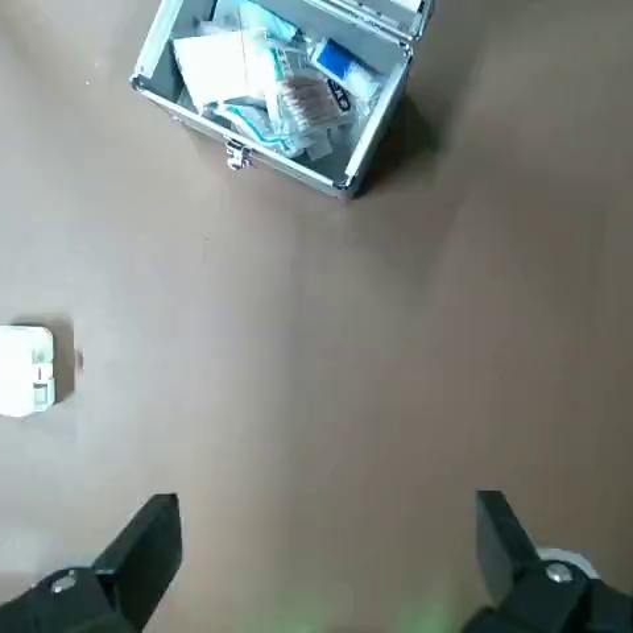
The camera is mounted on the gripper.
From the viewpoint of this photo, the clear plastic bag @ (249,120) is 540 millimetres away.
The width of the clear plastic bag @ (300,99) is 82 millimetres.
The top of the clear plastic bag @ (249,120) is 108 millimetres above the work surface.
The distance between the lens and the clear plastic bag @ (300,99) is 571 millimetres.
